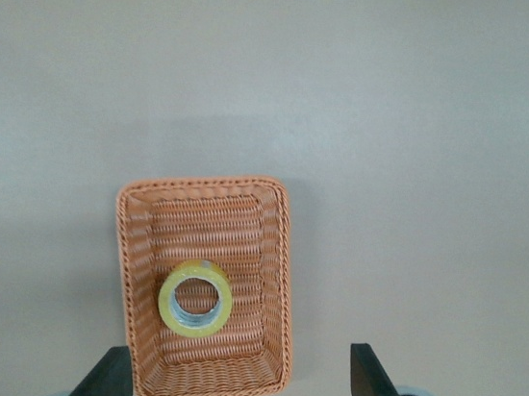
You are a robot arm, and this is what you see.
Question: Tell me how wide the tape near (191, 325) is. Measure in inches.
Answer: About 4.2 in.

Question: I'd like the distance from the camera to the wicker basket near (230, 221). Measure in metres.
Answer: About 0.592 m.

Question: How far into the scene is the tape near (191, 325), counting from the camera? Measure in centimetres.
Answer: About 57.4 cm.

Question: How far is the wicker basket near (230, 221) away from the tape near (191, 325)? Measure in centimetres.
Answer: About 17.1 cm.

